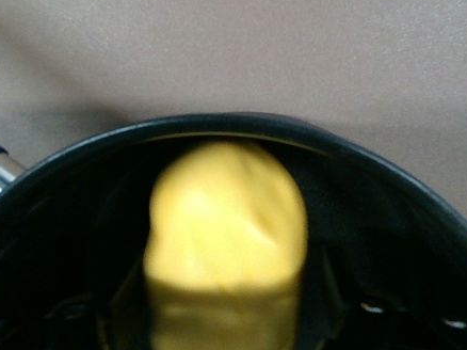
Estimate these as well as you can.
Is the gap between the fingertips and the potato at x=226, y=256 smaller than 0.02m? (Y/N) N.
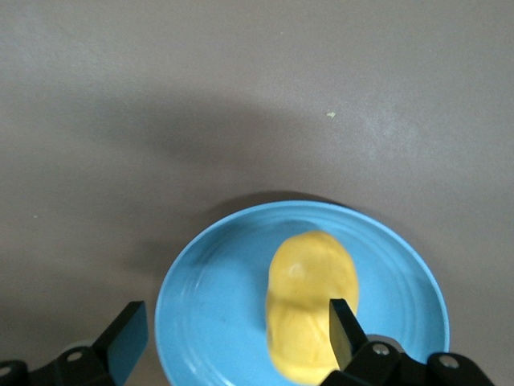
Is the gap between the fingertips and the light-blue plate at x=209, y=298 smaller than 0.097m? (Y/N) Y.
